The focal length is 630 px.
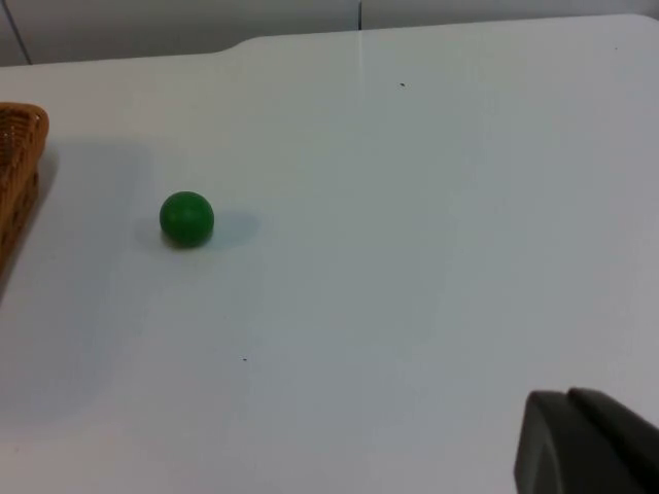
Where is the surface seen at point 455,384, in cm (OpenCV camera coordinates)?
(8.6, 8.1, 42.7)

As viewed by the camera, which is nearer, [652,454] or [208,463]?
[652,454]

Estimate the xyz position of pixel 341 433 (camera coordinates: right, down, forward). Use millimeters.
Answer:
(8, 109, 406)

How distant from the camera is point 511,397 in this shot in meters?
0.419

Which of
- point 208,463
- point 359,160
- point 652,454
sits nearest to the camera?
point 652,454

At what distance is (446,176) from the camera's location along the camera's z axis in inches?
22.55

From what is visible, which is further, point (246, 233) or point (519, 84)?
point (519, 84)

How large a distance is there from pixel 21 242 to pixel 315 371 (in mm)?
280

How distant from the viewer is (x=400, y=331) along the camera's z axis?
458 millimetres

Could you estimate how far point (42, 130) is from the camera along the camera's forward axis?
0.533 m

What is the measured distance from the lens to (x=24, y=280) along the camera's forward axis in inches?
19.74

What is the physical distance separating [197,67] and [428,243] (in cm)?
35.7

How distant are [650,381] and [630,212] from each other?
170 millimetres

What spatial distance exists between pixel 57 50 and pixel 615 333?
70.0 centimetres

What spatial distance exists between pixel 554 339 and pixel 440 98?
309mm

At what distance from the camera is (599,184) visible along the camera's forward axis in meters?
0.561

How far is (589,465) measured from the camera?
0.091 metres

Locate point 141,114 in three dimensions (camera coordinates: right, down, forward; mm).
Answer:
(-191, -154, 646)

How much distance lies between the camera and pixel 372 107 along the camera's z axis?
0.647 meters

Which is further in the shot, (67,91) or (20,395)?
(67,91)

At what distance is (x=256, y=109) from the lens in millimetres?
649

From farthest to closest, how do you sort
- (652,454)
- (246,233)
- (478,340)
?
(246,233) → (478,340) → (652,454)

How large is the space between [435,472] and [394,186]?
10.52 inches
